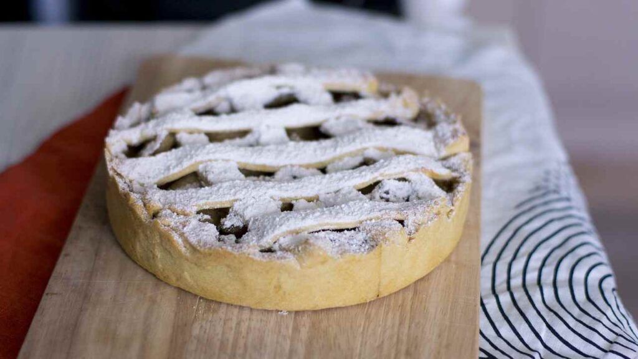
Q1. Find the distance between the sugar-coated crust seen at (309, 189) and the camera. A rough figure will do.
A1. about 68 centimeters

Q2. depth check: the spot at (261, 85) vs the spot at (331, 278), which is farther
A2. the spot at (261, 85)

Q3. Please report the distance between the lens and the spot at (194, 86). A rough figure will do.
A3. about 81 centimeters

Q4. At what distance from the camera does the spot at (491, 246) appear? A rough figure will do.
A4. about 74 centimeters

